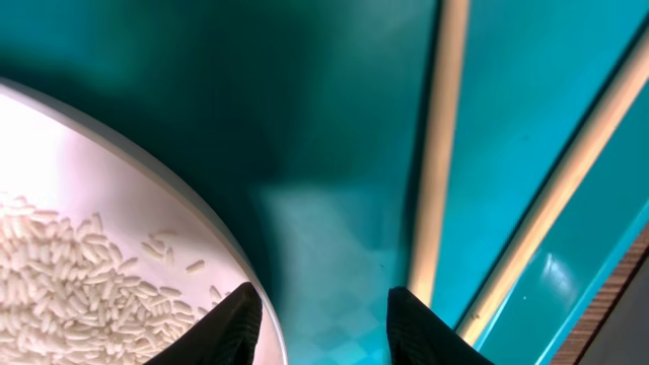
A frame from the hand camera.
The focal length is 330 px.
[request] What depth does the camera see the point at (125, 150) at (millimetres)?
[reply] 87 millimetres
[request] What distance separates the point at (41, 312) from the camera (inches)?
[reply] 3.9 inches
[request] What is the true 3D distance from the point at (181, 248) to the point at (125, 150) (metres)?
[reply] 0.034 metres
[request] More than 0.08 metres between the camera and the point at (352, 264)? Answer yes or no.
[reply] yes
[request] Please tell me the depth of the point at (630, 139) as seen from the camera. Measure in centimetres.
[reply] 9.9 centimetres
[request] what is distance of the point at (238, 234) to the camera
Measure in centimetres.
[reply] 10.5 centimetres
